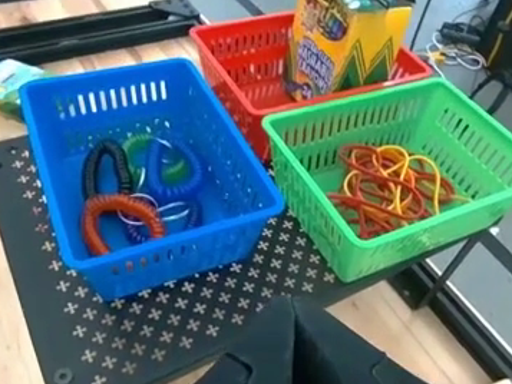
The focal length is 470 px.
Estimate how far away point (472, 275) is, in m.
1.53
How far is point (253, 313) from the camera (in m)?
0.27
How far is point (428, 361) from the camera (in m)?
0.41
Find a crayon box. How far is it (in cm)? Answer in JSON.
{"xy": [349, 26], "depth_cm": 30.4}
